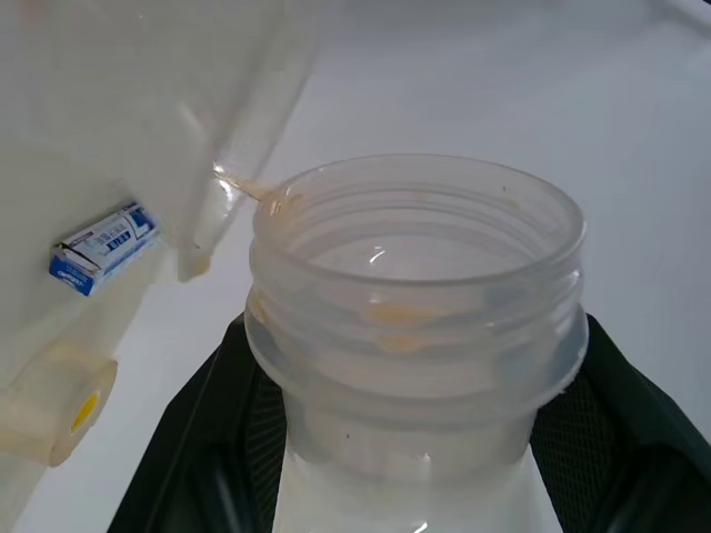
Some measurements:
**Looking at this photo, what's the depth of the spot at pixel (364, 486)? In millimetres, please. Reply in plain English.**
The spot at pixel (364, 486) lies at roughly 79 millimetres from the camera.

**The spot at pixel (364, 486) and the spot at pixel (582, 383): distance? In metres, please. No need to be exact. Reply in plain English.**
The distance of the spot at pixel (364, 486) from the spot at pixel (582, 383) is about 0.04 metres.

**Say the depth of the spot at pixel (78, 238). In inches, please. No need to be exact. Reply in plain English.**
The spot at pixel (78, 238) appears at a camera distance of 13 inches.

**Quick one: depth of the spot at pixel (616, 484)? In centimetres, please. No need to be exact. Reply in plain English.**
Relative to the camera, the spot at pixel (616, 484) sits at a depth of 6 centimetres.

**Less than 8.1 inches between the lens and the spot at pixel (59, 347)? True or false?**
False.

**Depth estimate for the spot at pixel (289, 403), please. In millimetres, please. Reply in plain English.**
The estimated depth of the spot at pixel (289, 403) from the camera is 72 millimetres.

